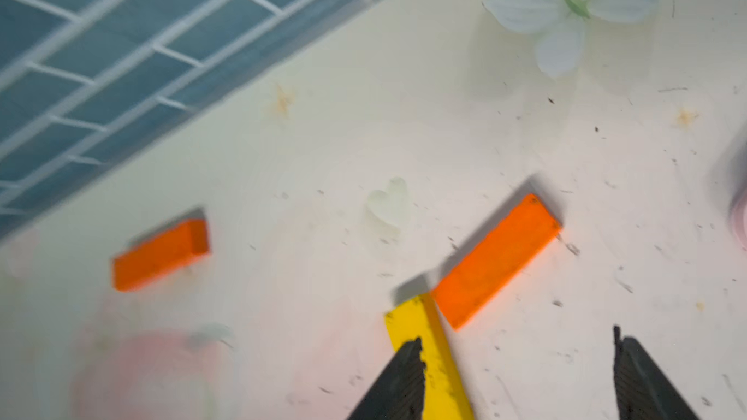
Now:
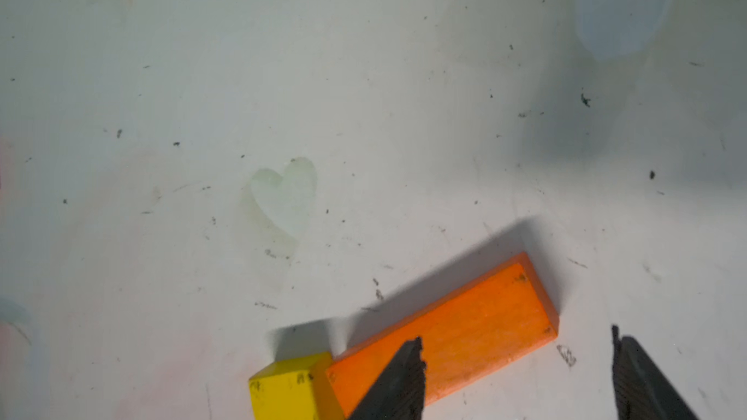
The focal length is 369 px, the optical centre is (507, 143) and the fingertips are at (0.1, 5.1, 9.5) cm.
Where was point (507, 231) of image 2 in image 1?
[523, 184]
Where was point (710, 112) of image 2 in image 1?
[619, 87]
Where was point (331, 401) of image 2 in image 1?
[435, 313]
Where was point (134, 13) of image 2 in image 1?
[289, 125]
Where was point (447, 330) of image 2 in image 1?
[496, 249]
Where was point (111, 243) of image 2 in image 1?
[284, 266]
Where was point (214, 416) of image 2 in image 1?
[360, 361]
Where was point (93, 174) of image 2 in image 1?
[269, 225]
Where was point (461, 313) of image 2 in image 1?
[502, 237]
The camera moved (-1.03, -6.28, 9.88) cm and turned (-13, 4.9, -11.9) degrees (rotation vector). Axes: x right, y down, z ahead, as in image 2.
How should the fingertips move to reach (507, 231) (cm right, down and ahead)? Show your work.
Match in image 1: (523, 184)
Lens distortion: small
Without the rotation = (523, 184) rotated by (13, -4.9, 11.9) degrees = (491, 100)
Disparity in y = 100 - 231 = -131 px
Pixels from centre = 100 - 143 = -43 px
Depth = (focal length · move down - pixels from centre · move ahead) / disparity = (369 · (-6.28) - (-43) · 9.88) / (-131) = (-2317.32 - (-424.84)) / (-131) = -1892.48 / (-131) = 14.4 cm
Right of the camera ≈ 0.0 cm
Down from the camera ≈ 3.2 cm
Offset = (right, down, depth) - fingertips = (0.0, 3.2, 14.4) - (0.1, 5.1, 9.5) = (-0.1, -1.9, 4.9) cm
Between the fingers? no
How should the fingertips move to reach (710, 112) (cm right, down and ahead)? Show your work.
Match in image 1: (619, 87)
Lens distortion: small
Without the rotation = (619, 87) rotated by (13, -4.9, 11.9) degrees = (609, 22)
Disparity in x = 609 - 710 = -101 px
Pixels from centre = 609 - 507 = 102 px
Depth = (focal length · move right - pixels from centre · move ahead) / disparity = (369 · (-1.03) - 102 · 9.88) / (-101) = (-380.07 - 1007.76) / (-101) = -1387.83 / (-101) = 13.7 cm
Right of the camera = (x - centre x) · depth / focal length = (710 - 507) · 13.7 / 369 = 7.5 cm
Down from the camera = (y - centre y) · depth / focal length = (112 - 143) · 13.7 / 369 = -1.2 cm
Offset = (right, down, depth) - fingertips = (7.5, -1.2, 13.7) - (0.1, 5.1, 9.5) = (7.4, -6.3, 4.2) cm
Between the fingers? no
